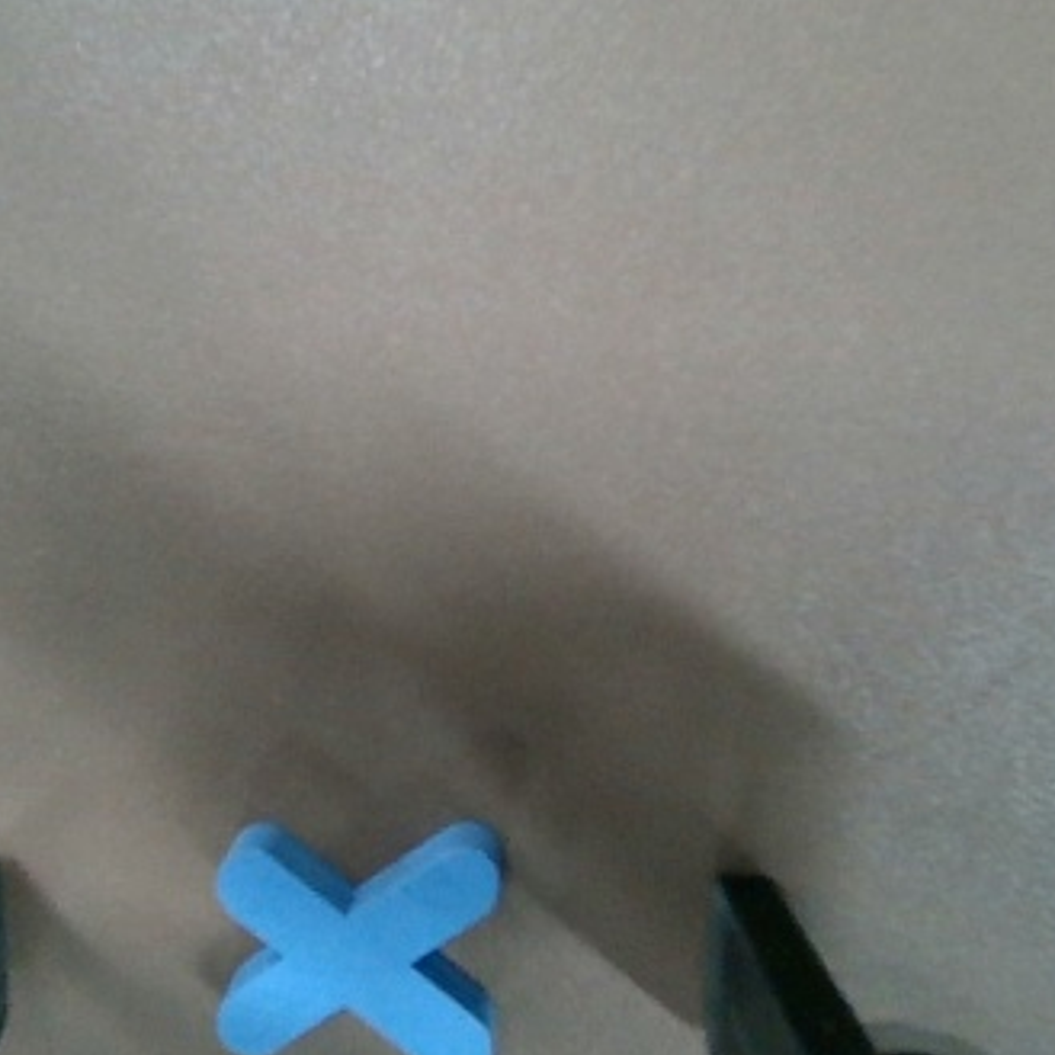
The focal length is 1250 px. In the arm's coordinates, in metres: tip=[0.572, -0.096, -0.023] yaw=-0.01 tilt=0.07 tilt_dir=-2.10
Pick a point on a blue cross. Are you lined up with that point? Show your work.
Blue cross: pixel (360, 947)
Where the gripper would land: (355, 935)
Error right in the picture: about 0.003 m
Error up in the picture: about 0.012 m
Picture right, in the arm's axes = (cos(yaw), sin(yaw)) = (cos(-0.01), sin(-0.01)) = (1.000, -0.010)
Picture up, in the arm's axes = (-sin(yaw), cos(yaw)) = (0.010, 1.000)
Move = error right * picture right + error up * picture up = 0.003 * (1.000, -0.010) + 0.012 * (0.010, 1.000) = (0.003, 0.012) m
Goal = tip + move = (0.572, -0.096) + (0.003, 0.012) = (0.575, -0.084) m
Length of the move = sqrt(0.003^2 + 0.012^2) = 0.012 m
Lined up (within 0.02 m)? 0.012 < 0.02, so yes
